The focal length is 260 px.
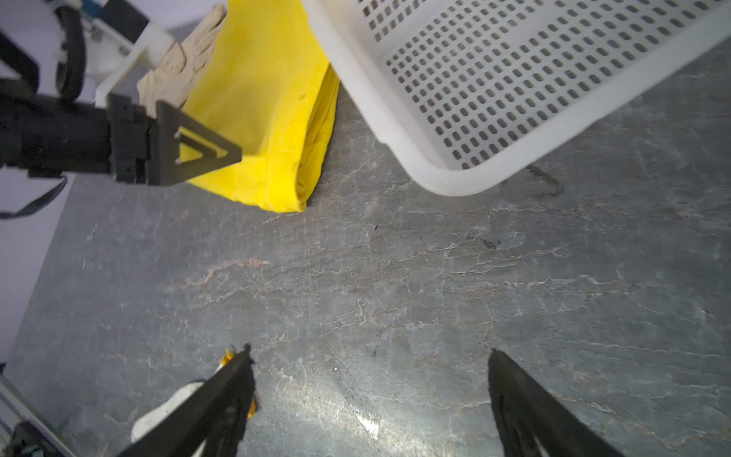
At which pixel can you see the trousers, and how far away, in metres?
(261,98), 0.312 metres

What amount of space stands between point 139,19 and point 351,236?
0.253 meters

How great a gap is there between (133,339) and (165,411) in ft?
0.409

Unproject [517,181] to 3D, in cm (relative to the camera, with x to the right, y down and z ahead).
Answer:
(13.6, -3.6, 23.0)

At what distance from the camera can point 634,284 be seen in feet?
0.613

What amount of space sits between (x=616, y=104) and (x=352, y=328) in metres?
0.244

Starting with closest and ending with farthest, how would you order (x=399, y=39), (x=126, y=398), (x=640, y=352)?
(x=640, y=352)
(x=399, y=39)
(x=126, y=398)

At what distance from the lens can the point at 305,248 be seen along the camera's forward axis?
0.299 m

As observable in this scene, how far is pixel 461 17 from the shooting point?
0.950ft

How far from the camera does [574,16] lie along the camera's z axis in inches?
9.64

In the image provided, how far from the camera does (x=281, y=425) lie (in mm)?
263

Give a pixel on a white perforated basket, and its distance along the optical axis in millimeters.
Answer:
(514, 98), 245 millimeters

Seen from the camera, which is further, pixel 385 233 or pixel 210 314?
pixel 210 314

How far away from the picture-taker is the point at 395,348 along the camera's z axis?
9.37 inches

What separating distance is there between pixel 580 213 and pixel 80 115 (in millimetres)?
388

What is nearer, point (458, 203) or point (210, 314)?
point (458, 203)

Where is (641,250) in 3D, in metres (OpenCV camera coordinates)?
(0.205, 0.018, 0.189)

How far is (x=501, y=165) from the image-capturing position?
5.49 inches

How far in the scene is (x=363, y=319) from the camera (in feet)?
0.836
